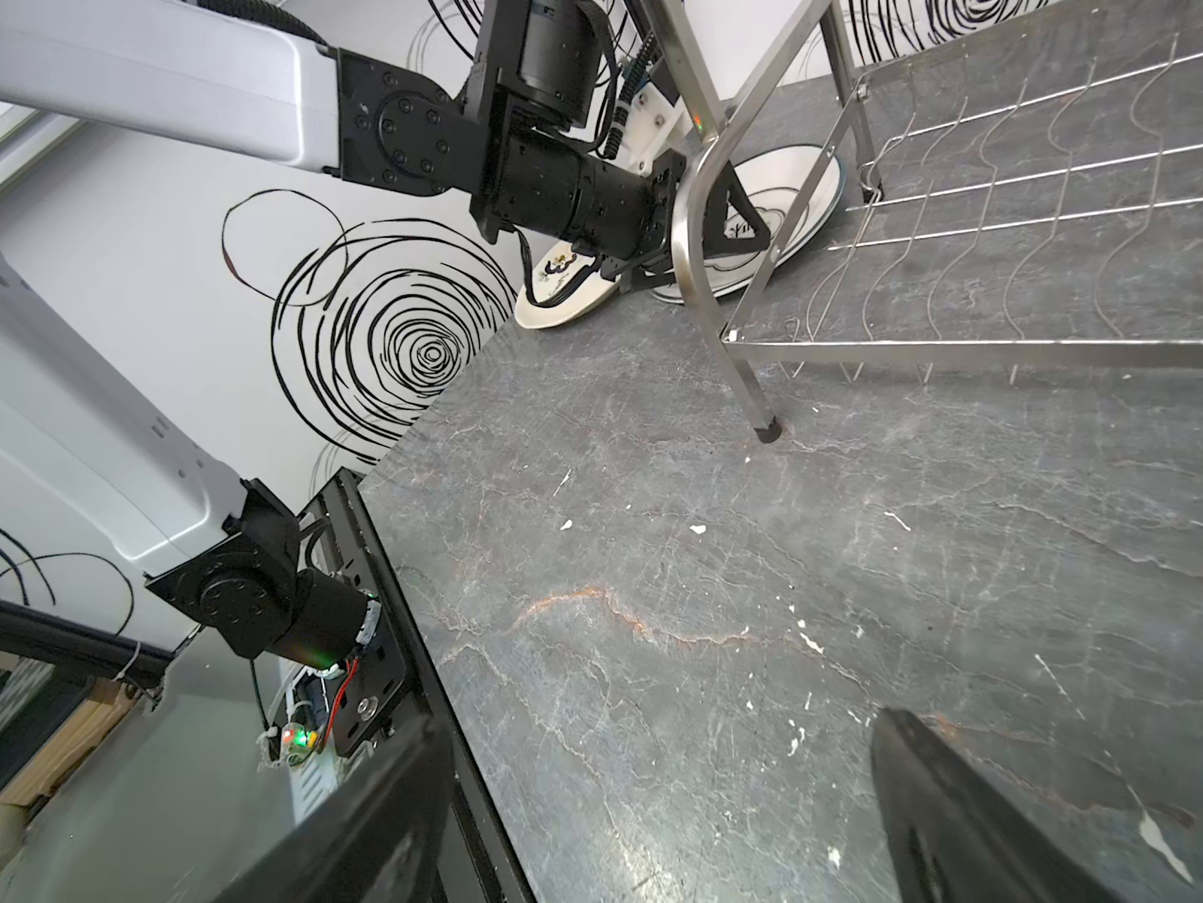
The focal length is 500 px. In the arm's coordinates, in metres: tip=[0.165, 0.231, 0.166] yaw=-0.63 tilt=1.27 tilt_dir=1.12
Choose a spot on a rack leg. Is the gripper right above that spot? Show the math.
Rack leg: at (834, 32)
Going straight down, the gripper lands at: (864, 846)
Error right in the picture ≈ 0.123 m (measured in the arm's xy plane; from this camera angle, the point appears left of the landing spot)
Error up in the picture ≈ 0.391 m
Picture right, in the arm's axes = (cos(yaw), sin(yaw)) = (cos(-0.63), sin(-0.63)) = (0.808, -0.589)
Picture up, in the arm's axes = (-sin(yaw), cos(yaw)) = (0.589, 0.808)
Move = error right × picture right + error up × picture up = 0.123 × (0.808, -0.589) + 0.391 × (0.589, 0.808) = (0.330, 0.243) m
Target = tip + move = (0.165, 0.231) + (0.330, 0.243) = (0.495, 0.474) m
Distance to move = √(0.330² + 0.243²) = 0.410 m
Lined up (within 0.02 m)? 0.410 ≥ 0.02, so no
